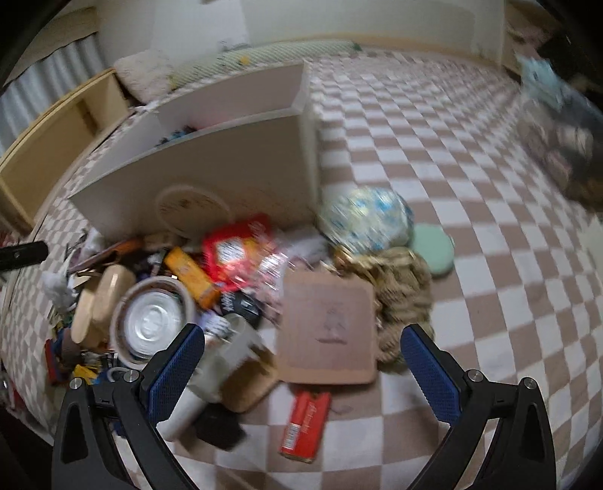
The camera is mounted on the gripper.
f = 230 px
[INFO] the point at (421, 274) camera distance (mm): 142
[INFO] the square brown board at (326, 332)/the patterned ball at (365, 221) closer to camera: square brown board
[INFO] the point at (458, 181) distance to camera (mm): 234
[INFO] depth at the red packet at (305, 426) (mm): 121
